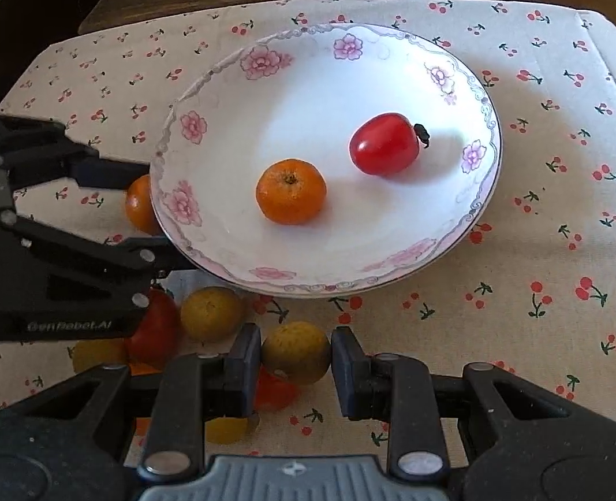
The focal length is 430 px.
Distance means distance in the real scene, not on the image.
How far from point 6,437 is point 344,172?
20.5 centimetres

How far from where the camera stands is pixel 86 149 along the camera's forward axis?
0.667 ft

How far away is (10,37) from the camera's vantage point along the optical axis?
15.03 inches

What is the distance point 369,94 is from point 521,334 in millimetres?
165

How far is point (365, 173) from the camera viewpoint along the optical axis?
220 millimetres

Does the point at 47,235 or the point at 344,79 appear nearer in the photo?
the point at 47,235

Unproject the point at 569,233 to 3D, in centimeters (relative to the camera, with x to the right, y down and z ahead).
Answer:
(13.7, -0.8, 19.5)

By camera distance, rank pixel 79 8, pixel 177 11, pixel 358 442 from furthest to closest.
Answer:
pixel 79 8 > pixel 177 11 > pixel 358 442

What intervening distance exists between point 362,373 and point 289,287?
0.078 metres

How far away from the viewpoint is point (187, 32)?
336 millimetres

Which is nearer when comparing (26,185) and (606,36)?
(26,185)

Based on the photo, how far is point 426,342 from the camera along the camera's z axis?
0.189 meters

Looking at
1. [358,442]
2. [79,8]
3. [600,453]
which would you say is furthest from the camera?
[79,8]

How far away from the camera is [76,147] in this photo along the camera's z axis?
0.198 meters

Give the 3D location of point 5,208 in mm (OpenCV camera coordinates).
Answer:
(-123, -16, 143)

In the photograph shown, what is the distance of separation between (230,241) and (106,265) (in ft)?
0.227

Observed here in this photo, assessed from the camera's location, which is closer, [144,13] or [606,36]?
[606,36]

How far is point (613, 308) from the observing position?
174 mm

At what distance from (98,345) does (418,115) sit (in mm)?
214

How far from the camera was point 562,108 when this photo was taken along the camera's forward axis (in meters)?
0.232

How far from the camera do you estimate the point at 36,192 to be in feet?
0.895

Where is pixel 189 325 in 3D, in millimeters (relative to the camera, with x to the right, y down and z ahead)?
(-55, 35, 192)

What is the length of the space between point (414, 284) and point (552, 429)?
14.2 centimetres
